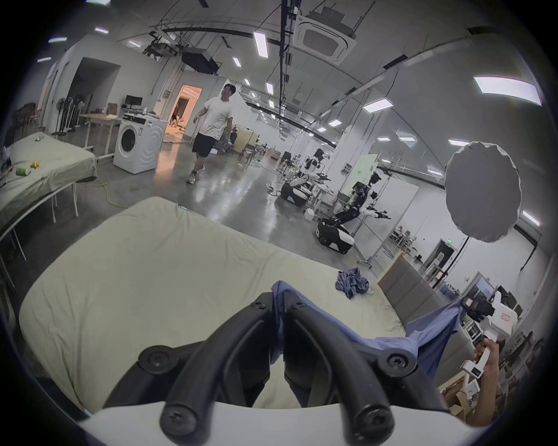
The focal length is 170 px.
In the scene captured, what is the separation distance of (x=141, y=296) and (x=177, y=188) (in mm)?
2168

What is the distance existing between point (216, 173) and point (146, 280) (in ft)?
11.772

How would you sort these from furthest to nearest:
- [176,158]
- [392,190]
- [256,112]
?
[256,112] > [176,158] > [392,190]

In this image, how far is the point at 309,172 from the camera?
3.925 metres

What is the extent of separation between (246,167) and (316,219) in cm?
343.6

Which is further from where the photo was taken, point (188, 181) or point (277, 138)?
point (277, 138)

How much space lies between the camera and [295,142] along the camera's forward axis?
23.691 ft

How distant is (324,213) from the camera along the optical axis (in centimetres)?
494.2

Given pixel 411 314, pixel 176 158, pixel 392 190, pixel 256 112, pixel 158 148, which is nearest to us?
pixel 411 314

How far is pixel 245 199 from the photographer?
300.9 centimetres

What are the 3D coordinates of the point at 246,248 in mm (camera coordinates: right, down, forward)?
(-187, 144, 937)

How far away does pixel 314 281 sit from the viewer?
0.955 m

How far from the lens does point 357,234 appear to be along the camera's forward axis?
3566 mm

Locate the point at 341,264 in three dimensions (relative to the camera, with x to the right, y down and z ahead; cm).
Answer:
(101.6, 65.7, 250.2)

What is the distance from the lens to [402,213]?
2409 mm

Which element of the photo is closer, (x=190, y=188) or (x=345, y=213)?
(x=190, y=188)

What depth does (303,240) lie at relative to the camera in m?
2.615

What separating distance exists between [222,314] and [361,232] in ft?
11.830

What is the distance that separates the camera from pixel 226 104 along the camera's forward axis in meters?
2.129

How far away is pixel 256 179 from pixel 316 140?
4.322 metres

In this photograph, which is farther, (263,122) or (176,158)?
(263,122)

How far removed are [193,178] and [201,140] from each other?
0.665m

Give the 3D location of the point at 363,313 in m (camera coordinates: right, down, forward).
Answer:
(0.535, 0.570, 0.854)
